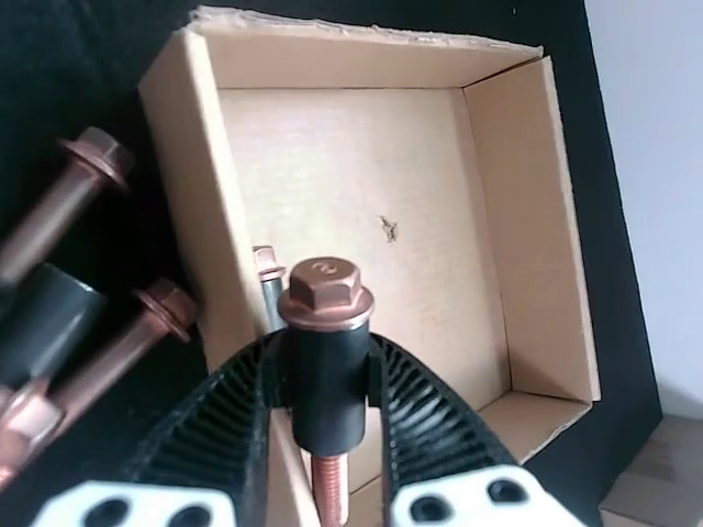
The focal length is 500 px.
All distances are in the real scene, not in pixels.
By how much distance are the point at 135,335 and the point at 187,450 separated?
74mm

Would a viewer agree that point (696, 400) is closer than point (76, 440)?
No

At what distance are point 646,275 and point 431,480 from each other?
0.41 metres

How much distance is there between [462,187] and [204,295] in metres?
0.17

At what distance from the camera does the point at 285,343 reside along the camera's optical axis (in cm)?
11.9

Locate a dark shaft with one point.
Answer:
[266,288]

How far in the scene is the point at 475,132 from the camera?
0.920 ft

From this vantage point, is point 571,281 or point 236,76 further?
point 571,281

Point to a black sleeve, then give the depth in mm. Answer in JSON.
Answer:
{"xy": [326, 384], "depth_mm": 115}

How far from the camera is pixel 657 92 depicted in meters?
0.38

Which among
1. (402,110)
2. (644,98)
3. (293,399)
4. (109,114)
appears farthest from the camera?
(644,98)

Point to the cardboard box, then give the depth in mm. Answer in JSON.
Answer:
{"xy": [363, 154], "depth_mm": 227}

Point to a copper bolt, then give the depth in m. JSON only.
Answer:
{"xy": [320, 294], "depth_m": 0.109}

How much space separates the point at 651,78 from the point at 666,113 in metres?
0.03

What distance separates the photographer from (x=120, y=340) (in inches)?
5.88

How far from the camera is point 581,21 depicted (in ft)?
1.27

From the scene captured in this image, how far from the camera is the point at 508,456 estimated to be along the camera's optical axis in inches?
3.37

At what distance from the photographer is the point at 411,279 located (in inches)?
9.61

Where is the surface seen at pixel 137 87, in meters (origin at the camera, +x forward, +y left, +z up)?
(0.167, 0.069, 0.056)

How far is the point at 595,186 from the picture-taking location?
0.38 m

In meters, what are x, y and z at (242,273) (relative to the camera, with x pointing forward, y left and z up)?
(0.135, 0.028, -0.005)
